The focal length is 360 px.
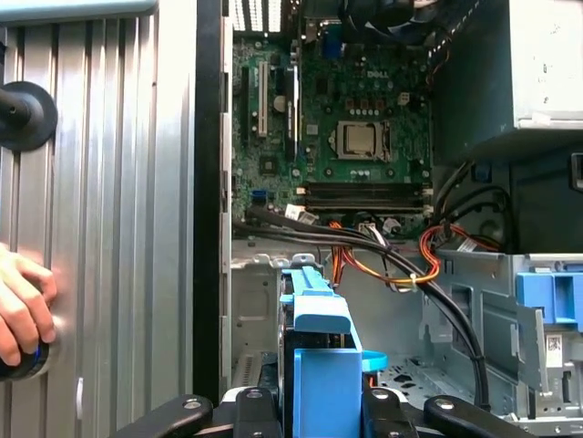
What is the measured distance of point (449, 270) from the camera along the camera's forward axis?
391 millimetres

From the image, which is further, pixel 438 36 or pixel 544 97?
pixel 438 36

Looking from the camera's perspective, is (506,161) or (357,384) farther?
(506,161)

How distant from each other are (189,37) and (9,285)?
348 millimetres

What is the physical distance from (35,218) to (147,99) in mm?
194

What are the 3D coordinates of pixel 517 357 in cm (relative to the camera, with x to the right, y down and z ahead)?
(17.7, 10.5, 27.9)

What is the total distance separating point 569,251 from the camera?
1.159ft

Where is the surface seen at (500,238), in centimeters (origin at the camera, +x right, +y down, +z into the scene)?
(25.7, 1.8, 44.1)

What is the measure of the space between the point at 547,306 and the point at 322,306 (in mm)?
250

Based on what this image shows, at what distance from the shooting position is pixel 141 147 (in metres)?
0.43

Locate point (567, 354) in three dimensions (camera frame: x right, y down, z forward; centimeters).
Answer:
(22.1, 10.5, 28.6)

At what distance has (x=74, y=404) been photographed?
41.7 centimetres

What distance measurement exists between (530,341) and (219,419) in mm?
260

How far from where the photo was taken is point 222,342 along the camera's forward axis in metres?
0.26

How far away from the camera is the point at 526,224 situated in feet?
1.38

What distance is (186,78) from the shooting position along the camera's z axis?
17.40 inches

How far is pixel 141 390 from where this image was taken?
1.383ft

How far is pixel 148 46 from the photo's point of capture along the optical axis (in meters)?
0.44

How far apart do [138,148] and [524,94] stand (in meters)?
0.41

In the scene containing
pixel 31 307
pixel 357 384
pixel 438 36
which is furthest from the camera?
pixel 438 36

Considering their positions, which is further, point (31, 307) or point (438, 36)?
point (438, 36)

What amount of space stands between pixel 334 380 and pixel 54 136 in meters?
0.47

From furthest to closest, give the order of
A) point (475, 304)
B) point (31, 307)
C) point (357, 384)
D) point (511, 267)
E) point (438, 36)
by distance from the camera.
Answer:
point (438, 36)
point (31, 307)
point (475, 304)
point (511, 267)
point (357, 384)
